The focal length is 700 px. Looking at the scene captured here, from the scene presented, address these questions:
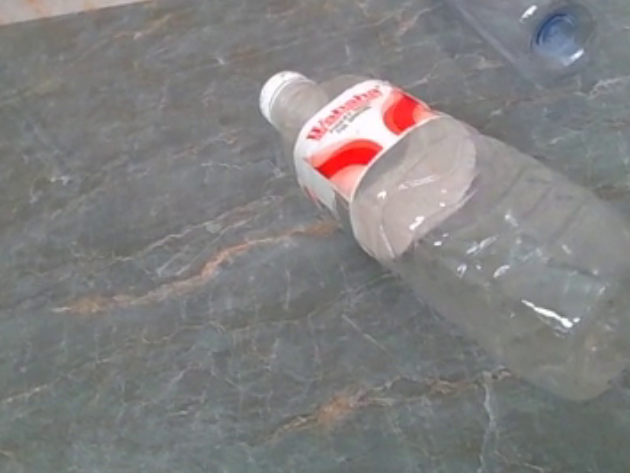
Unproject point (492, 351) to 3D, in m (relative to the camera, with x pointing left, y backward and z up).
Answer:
(-0.064, -0.258, -0.041)

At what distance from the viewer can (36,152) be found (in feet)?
1.66

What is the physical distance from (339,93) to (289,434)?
0.15 meters

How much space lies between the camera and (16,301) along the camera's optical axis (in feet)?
1.33

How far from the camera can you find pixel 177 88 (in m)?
0.49

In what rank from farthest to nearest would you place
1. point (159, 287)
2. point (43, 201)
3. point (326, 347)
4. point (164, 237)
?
point (43, 201)
point (164, 237)
point (159, 287)
point (326, 347)

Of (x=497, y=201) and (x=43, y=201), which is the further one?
(x=43, y=201)

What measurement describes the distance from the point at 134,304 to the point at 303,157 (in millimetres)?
129

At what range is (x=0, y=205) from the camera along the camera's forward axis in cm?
47.8

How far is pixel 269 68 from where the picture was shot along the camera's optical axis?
464 mm

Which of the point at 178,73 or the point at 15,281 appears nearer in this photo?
the point at 15,281

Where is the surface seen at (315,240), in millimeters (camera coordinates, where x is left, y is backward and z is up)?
(0, -351, -2)

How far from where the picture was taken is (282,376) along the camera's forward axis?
0.31 metres

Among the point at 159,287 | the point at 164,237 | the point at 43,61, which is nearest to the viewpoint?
the point at 159,287

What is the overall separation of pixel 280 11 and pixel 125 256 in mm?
228

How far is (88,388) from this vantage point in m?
0.34

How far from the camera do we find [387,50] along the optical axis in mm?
431

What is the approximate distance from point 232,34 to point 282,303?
26.0 centimetres

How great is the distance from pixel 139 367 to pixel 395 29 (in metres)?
0.26

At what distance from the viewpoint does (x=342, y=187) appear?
0.955ft

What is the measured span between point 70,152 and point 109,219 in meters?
0.10

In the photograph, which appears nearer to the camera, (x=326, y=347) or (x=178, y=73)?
(x=326, y=347)

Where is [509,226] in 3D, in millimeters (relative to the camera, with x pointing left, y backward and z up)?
(-67, -242, 4)
